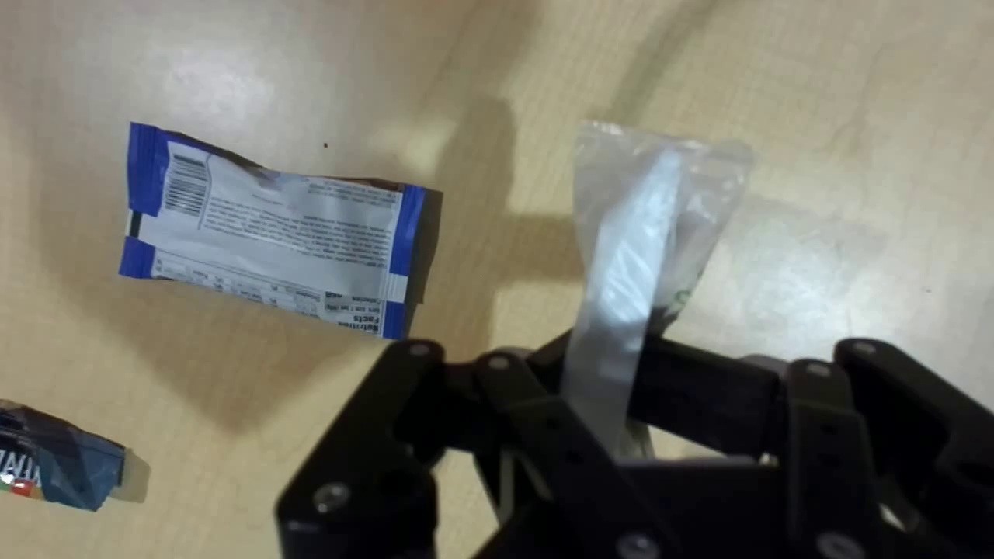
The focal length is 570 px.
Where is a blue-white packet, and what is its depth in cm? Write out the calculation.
Location: (295, 241)
Endpoints: (128, 200), (411, 264)
Apparent size = sqrt((411 - 128)^2 + (264 - 200)^2) = 290 px
True size ≈ 13.6 cm
Depth = focal length * true size / apparent size = 570 * 13.6 / 290 = 26.7 cm
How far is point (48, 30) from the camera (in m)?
0.267
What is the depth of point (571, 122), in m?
0.248
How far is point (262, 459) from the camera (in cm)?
28.8
